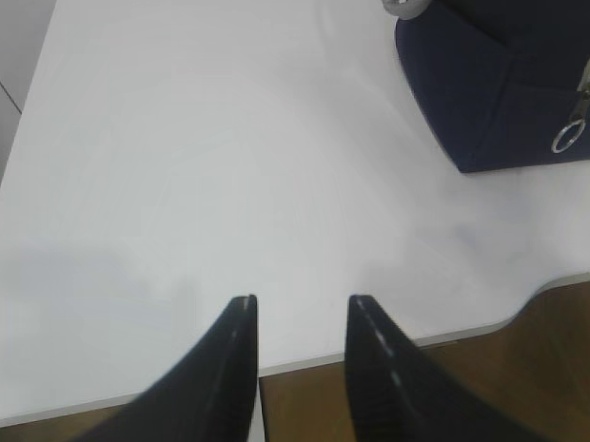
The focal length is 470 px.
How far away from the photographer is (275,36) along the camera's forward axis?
1.862ft

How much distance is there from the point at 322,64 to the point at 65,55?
12.65 inches

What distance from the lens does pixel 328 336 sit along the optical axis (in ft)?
1.136

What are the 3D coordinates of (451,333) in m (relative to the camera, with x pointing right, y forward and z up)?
(0.113, 0.342, -0.081)

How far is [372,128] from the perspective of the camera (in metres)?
0.464

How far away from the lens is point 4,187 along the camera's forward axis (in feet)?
1.497

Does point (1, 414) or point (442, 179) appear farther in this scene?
point (442, 179)

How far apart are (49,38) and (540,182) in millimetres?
603

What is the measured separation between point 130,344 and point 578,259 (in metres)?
0.345

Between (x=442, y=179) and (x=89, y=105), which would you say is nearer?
(x=442, y=179)

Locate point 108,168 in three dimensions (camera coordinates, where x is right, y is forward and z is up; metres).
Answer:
(-0.184, 0.461, 0.052)

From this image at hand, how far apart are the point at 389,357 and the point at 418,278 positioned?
0.290 metres

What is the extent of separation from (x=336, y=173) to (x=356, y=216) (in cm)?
5.2

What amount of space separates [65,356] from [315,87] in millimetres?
348

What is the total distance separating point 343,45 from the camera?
54.8cm

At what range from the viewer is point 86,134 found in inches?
19.34

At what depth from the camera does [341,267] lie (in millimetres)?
377

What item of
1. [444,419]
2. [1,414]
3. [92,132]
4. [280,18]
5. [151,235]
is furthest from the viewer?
[280,18]

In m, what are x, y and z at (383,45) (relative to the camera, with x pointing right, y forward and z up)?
(0.102, 0.541, 0.205)

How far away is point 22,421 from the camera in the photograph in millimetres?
337

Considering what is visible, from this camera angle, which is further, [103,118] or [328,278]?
[103,118]

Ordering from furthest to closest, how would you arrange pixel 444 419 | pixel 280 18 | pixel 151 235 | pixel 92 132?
1. pixel 280 18
2. pixel 92 132
3. pixel 151 235
4. pixel 444 419

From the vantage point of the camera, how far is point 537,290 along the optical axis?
0.354m
